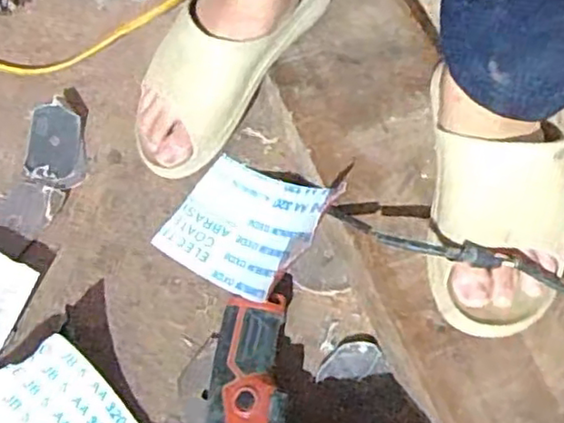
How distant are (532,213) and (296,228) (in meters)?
0.166

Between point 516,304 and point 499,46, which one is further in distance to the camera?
point 516,304

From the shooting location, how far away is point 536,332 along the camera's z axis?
0.478 meters

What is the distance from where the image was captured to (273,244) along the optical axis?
50.9 centimetres

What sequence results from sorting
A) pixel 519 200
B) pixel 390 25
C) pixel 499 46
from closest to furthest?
pixel 499 46 < pixel 519 200 < pixel 390 25

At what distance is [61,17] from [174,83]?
0.170 metres

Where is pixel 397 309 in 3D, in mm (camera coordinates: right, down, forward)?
(82, 72, 476)

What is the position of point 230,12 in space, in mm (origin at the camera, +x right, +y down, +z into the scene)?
(-40, -151, 485)

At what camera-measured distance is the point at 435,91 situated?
531 mm

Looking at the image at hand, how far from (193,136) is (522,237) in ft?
0.849

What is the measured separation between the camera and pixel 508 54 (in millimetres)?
269

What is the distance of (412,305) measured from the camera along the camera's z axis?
1.574ft

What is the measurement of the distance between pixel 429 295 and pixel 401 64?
7.85 inches

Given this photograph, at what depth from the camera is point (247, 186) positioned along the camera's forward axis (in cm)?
55.1

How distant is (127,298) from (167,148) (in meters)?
0.130

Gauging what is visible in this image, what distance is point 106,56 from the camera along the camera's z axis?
0.599 metres

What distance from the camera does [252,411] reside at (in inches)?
17.82

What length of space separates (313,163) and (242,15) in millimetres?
127

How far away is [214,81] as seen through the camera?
520mm

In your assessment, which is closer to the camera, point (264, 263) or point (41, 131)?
point (264, 263)

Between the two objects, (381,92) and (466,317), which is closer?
(466,317)

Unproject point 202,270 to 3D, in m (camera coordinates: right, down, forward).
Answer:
(-0.066, 0.049, 0.521)

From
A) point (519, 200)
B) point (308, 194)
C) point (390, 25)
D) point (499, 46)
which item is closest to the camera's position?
point (499, 46)
